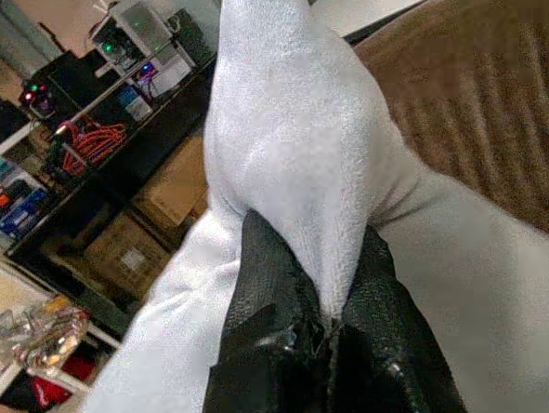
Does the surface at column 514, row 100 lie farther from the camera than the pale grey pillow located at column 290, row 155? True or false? True.
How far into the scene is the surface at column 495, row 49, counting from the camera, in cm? ~46.5 centimeters.
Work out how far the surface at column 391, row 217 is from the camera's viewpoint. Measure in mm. ~102 millimeters.
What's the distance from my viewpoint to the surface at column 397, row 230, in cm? ~10.4 centimeters.
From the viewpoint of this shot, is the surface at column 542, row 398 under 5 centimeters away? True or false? False.
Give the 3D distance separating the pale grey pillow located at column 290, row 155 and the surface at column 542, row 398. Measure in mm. ~91 millimeters.
